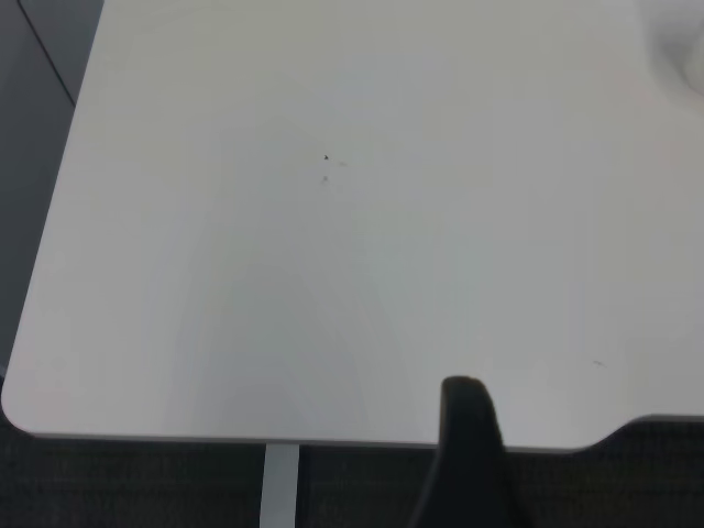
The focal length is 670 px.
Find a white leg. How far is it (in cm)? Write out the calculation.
Location: (279, 486)
Edge pixels: (262, 485), (296, 487)
Apparent size = √((296 − 262)² + (487 − 485)²) = 34 px
True size ≈ 6.2 cm
Depth = focal length × true size / apparent size = 670 × 6.2 / 34 = 122.2 cm
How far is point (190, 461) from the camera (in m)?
1.27
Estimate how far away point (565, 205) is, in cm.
53.7
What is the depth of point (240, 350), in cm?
47.8
